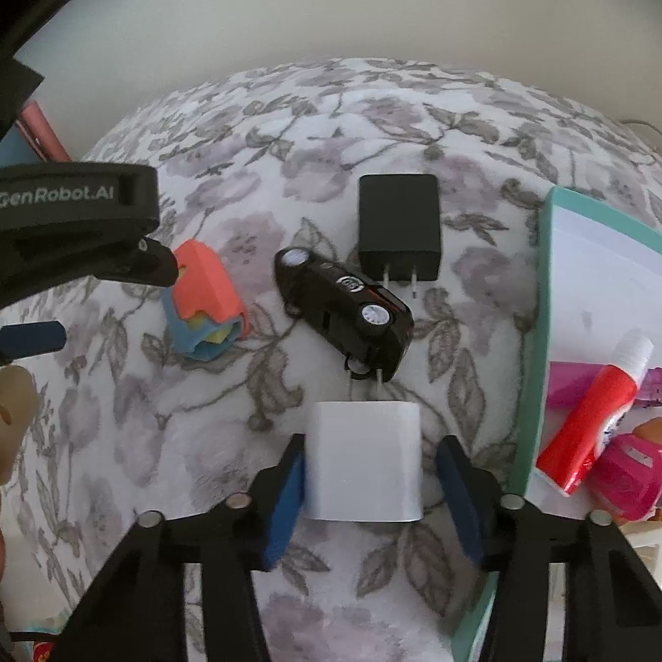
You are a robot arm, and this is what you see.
Compute the norm of the vector from the black plug adapter at (398, 208) to the floral bedspread at (259, 157). Answer in cm. A rough figure will do. Spell it out.
=> fifteen centimetres
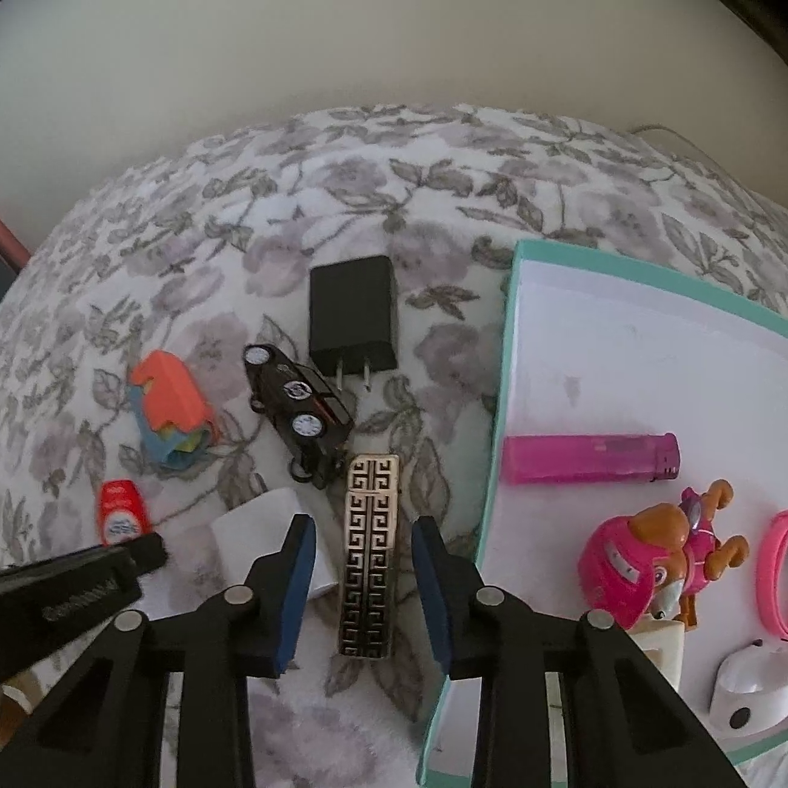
Compute the norm of the vector from the patterned lighter at (368, 597) to the black charger at (351, 294). Answer in cm. A rough figure will do. Spell it out.
=> thirteen centimetres
